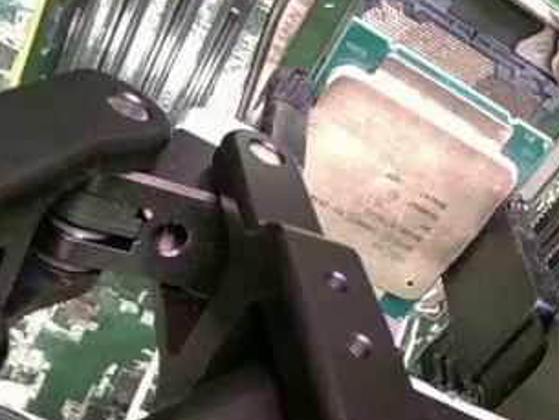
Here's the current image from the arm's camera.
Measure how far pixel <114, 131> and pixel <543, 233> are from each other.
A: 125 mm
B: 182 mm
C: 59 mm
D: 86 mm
A
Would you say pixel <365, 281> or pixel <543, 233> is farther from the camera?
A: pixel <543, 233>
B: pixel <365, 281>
A
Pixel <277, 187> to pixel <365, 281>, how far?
23 mm
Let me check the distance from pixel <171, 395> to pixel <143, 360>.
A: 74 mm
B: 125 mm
B
